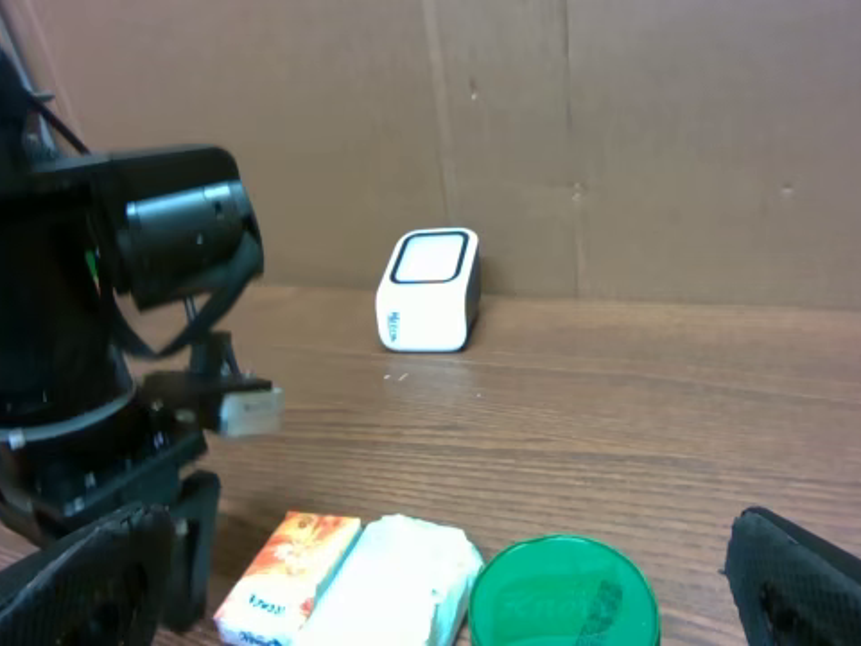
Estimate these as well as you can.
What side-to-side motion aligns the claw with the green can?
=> My estimate is 3.9 cm right.
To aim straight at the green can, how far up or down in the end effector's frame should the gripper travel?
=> Estimate: 10.2 cm down.
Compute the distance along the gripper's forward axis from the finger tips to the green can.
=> Approx. 7.5 cm.
